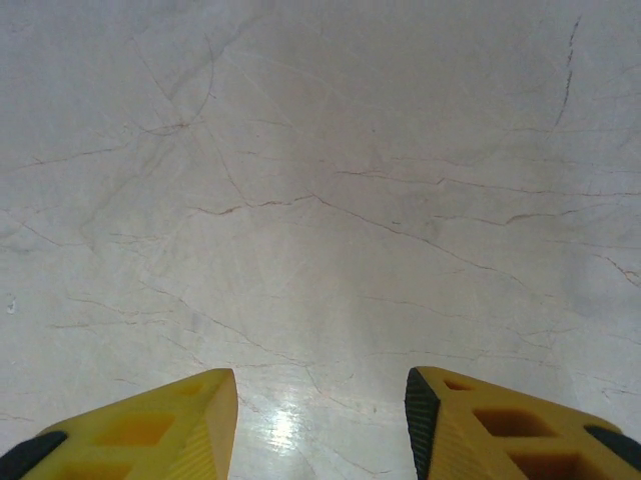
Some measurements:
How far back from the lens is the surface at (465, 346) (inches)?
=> Depth: 7.2 in.
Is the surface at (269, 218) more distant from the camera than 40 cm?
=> No
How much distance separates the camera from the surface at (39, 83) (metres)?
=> Maybe 0.232 m.
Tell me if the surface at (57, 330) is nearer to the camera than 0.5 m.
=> Yes
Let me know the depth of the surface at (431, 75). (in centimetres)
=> Around 18.0 cm.
